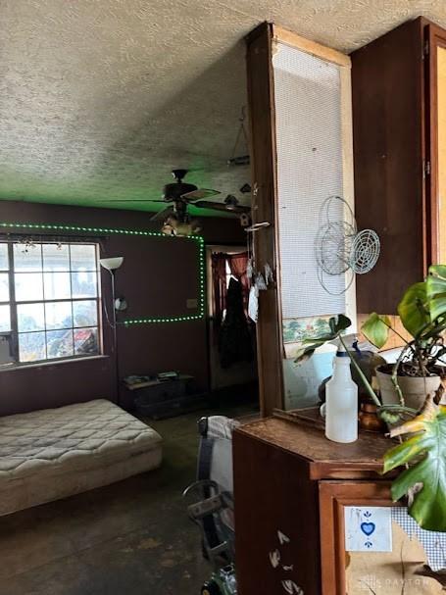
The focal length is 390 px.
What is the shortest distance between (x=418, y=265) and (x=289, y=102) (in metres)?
0.76

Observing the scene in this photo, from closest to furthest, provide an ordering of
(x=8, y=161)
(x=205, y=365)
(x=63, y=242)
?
(x=8, y=161) < (x=63, y=242) < (x=205, y=365)

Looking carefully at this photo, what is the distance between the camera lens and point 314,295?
1505 mm

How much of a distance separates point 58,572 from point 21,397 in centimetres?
243

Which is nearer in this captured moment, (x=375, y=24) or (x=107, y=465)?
(x=375, y=24)

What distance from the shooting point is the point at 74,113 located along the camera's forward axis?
6.66 feet

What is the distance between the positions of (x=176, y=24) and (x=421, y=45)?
0.86m

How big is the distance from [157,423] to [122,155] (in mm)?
2987

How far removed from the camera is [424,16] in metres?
1.36

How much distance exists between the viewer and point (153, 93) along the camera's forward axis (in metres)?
1.84

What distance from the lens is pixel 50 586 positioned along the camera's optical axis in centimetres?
205

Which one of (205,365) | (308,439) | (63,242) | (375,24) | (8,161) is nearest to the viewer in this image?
(308,439)

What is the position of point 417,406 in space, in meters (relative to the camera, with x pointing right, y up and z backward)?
(0.48, -0.27, -0.96)

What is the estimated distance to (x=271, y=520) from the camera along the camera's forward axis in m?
1.01

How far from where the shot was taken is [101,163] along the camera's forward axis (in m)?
2.91

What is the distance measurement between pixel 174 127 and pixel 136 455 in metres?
2.56

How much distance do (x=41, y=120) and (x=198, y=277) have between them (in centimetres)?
344

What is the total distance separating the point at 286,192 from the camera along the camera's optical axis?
143 centimetres

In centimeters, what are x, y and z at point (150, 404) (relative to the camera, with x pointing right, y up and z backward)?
(-87, -129, -469)

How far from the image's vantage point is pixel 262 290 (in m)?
1.45

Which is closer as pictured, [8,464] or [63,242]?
[8,464]

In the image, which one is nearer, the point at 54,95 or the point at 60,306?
the point at 54,95

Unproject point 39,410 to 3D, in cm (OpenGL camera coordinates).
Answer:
(-199, -123, -424)
